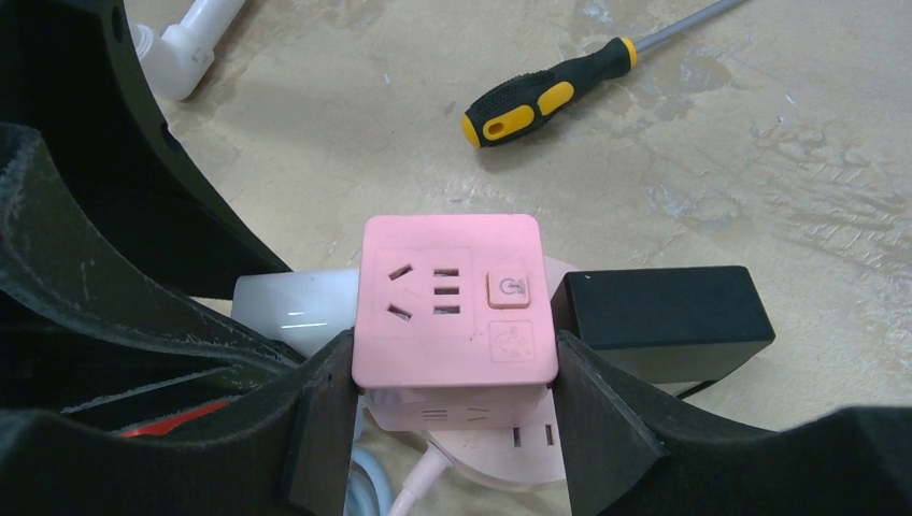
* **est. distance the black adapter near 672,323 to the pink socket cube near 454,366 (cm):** 7.5
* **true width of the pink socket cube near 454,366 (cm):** 5.8
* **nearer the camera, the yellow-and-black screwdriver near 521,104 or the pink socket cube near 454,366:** pink socket cube
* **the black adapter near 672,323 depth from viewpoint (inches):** 6.0
